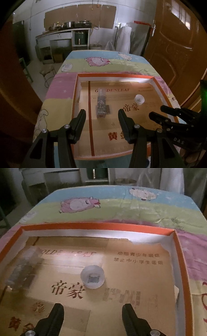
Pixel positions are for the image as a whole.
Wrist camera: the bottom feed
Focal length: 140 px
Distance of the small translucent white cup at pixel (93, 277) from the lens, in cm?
That's 17 cm.
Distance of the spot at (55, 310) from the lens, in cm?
That's 10 cm.
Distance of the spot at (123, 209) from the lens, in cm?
That's 33 cm.
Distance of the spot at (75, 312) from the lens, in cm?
That's 15 cm.
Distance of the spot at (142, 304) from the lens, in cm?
That's 15 cm.
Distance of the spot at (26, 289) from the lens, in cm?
That's 18 cm.
